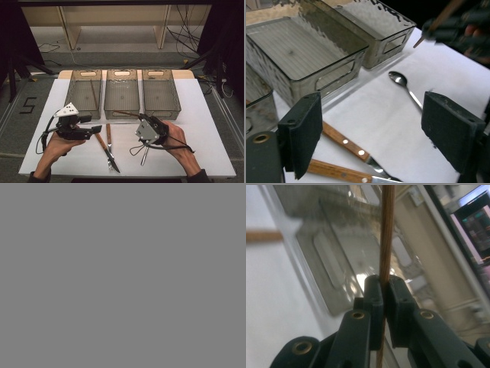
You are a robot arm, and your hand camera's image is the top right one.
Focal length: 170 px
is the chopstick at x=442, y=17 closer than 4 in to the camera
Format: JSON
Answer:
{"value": false}
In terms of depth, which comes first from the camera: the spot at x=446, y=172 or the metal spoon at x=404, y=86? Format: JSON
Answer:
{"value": "spot at x=446, y=172"}
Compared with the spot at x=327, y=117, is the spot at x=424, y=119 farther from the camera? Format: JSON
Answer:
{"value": false}
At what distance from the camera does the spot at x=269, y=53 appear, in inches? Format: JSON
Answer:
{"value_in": 12.5}
